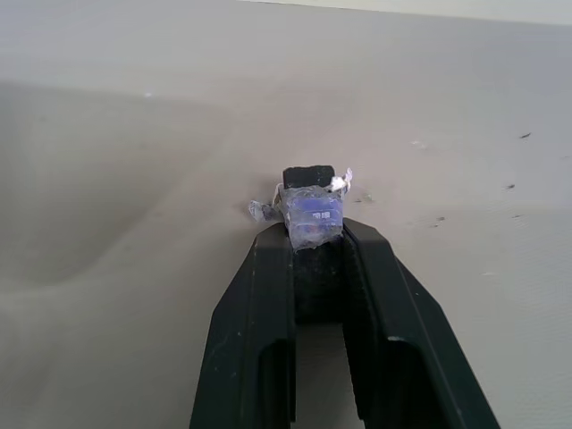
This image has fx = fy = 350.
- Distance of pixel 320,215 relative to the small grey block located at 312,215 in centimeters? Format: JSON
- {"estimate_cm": 0.2}
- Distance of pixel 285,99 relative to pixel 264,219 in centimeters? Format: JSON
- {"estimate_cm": 7.3}
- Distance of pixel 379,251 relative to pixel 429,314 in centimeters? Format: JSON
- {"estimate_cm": 1.5}
